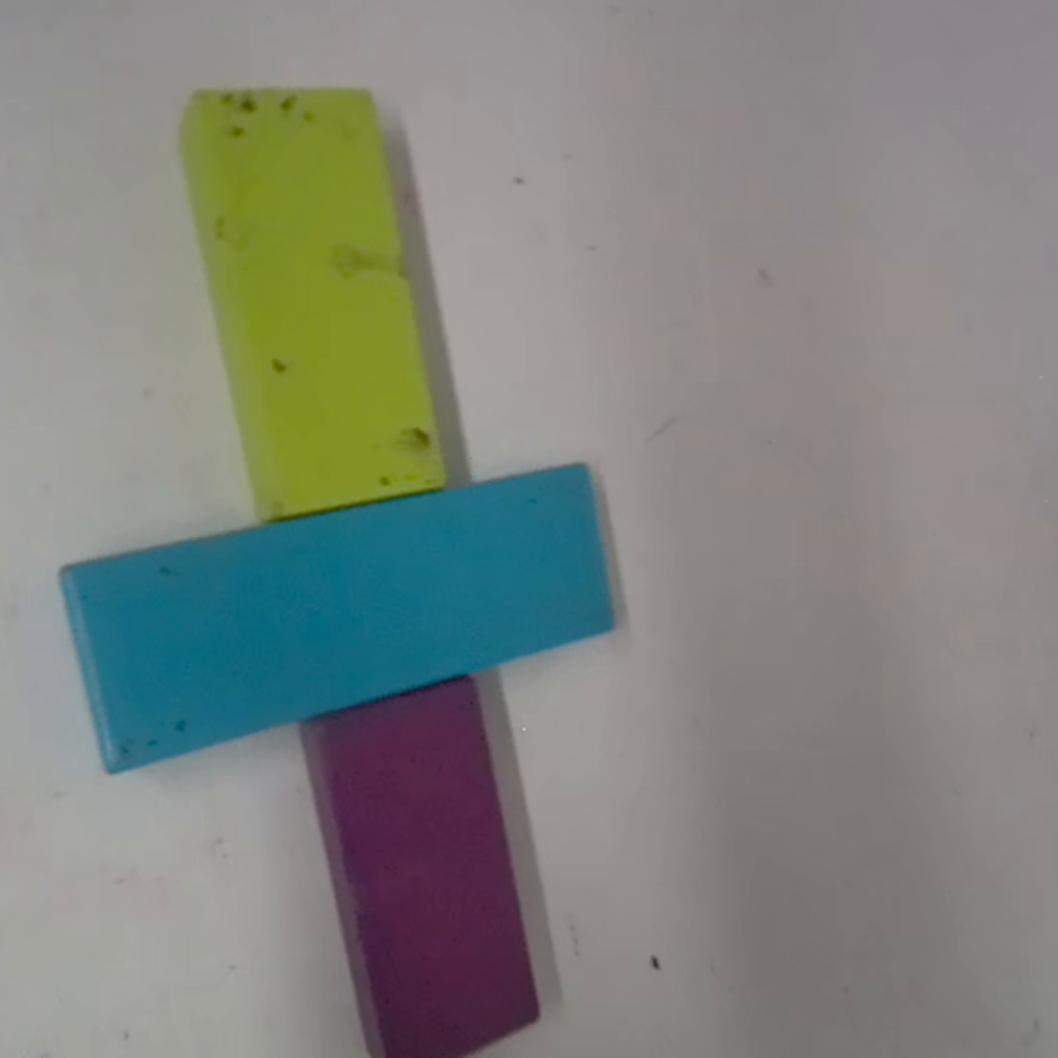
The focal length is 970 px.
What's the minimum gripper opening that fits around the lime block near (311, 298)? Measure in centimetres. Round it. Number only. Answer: 3
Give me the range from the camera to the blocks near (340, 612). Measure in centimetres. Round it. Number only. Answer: 16
